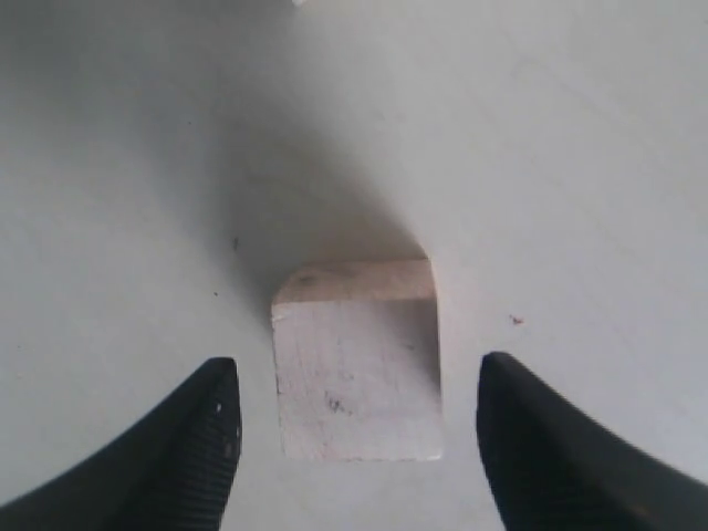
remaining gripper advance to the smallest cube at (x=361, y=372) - 0.3 inches.
